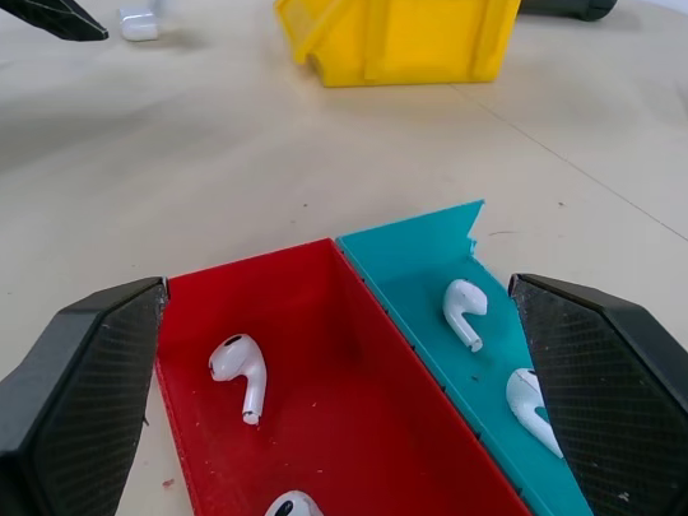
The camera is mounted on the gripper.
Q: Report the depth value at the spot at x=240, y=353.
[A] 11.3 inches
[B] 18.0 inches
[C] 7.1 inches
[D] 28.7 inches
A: C
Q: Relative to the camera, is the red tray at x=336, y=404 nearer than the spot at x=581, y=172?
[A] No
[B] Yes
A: B
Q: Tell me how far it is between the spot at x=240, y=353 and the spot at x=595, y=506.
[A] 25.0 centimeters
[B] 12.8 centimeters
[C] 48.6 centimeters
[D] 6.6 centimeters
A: B
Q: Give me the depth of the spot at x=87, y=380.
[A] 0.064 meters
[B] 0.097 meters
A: A
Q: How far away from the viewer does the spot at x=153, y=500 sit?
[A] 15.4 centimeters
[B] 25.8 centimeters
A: A
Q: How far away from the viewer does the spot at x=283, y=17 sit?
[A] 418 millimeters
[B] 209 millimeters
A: A
